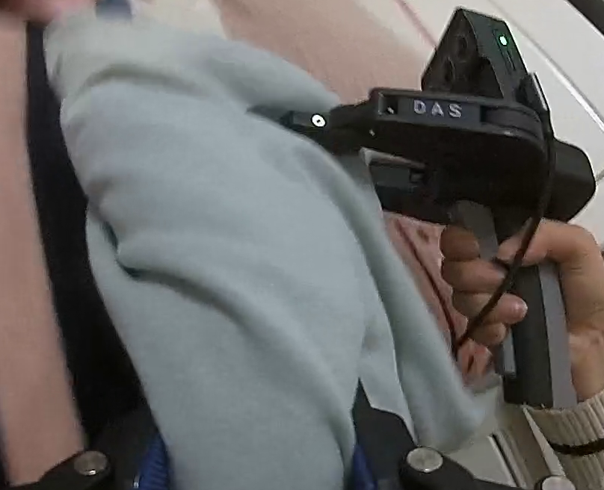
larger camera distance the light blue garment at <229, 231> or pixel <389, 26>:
pixel <389, 26>
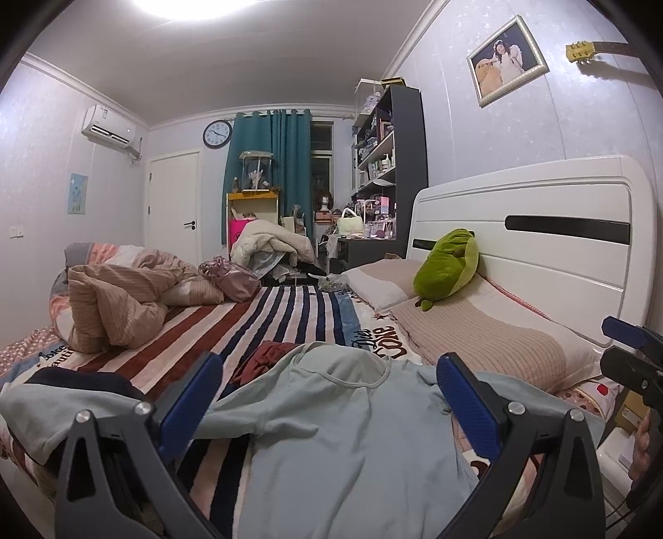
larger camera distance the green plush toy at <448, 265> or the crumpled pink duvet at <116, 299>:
green plush toy
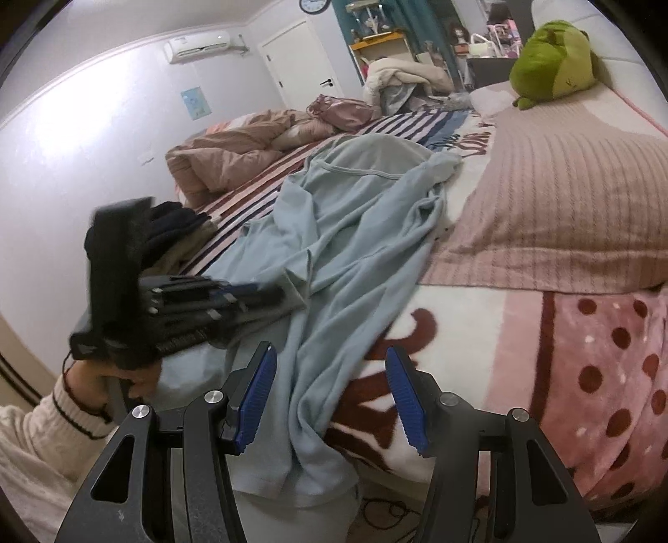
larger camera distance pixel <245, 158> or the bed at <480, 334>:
pixel <245, 158>
